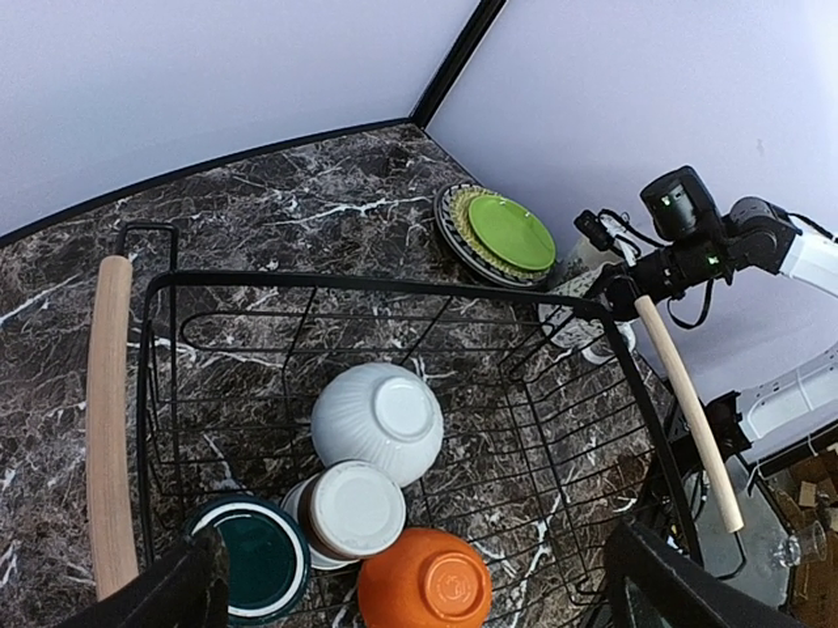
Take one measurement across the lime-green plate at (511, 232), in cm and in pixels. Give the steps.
Actual span ≈ 15.1 cm
Opposite edges: (470, 205), (554, 261)
Apparent span = √((554 − 470)² + (261 − 205)²) = 101 px
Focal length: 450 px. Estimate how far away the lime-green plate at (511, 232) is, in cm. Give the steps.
Distance from the camera = focal length × actual span ÷ apparent span = 450 × 15.1 ÷ 101 = 67.3 cm
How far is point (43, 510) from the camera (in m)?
0.247
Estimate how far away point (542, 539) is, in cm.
43.6
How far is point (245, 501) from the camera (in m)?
0.239
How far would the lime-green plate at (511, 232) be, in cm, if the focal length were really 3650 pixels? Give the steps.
Distance from the camera = focal length × actual span ÷ apparent span = 3650 × 15.1 ÷ 101 = 545.7 cm
